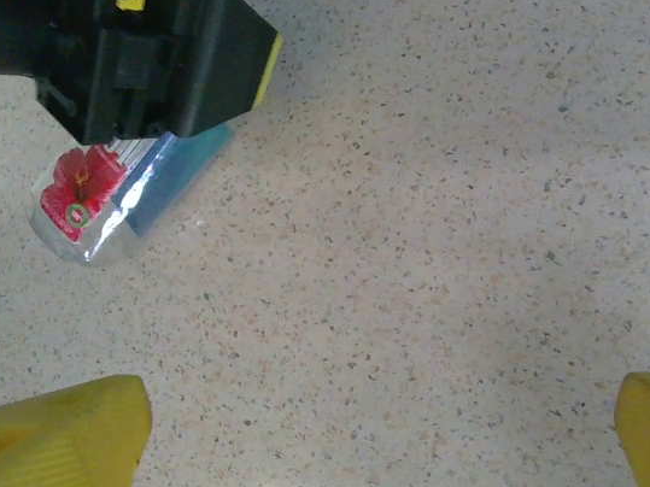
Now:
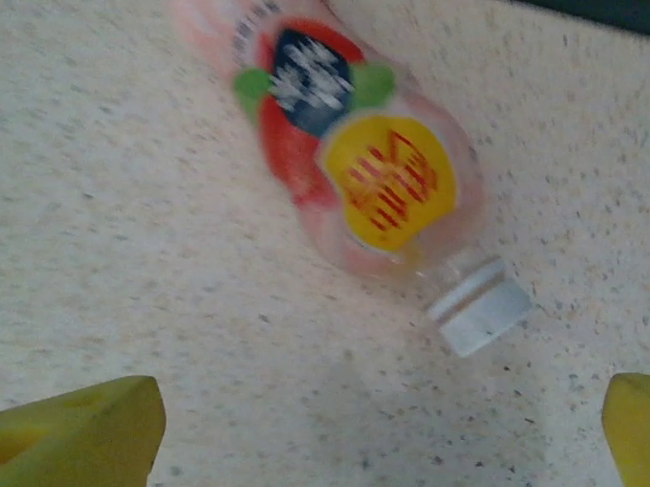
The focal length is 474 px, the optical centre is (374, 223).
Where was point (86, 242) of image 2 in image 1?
out of view
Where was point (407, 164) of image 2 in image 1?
out of view
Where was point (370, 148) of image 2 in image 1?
out of view
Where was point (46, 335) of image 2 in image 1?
out of view
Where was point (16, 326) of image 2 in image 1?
out of view
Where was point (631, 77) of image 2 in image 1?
out of view
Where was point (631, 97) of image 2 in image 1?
out of view
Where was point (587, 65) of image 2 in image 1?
out of view
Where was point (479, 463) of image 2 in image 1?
out of view
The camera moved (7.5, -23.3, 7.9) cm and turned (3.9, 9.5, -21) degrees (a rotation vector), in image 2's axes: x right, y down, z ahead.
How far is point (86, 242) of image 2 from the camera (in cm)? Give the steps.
Same point in image 1: out of view, so can't triangulate
Estimated depth ≈ 22.3 cm
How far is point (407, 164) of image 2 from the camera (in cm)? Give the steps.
Same point in image 1: out of view, so can't triangulate
Estimated depth ≈ 14.2 cm
